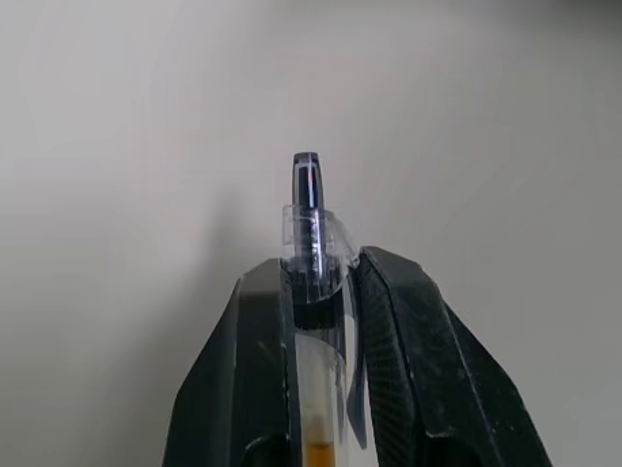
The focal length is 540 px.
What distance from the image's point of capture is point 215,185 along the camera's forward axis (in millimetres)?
136

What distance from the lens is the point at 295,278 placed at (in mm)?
94

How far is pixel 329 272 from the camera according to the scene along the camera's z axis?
0.095m

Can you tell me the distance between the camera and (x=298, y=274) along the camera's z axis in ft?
0.309

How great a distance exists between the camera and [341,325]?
97 mm

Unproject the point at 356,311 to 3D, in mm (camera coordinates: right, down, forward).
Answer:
(8, 14, 97)

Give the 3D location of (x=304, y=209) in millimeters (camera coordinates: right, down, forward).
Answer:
(-1, -4, 100)

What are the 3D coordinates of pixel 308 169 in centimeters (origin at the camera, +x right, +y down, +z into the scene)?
(-0.1, -1.2, 10.3)

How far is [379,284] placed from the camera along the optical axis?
3.24 inches

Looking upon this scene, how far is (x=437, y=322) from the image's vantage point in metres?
0.072

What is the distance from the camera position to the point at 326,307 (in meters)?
0.095

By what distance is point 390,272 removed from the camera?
8.4cm
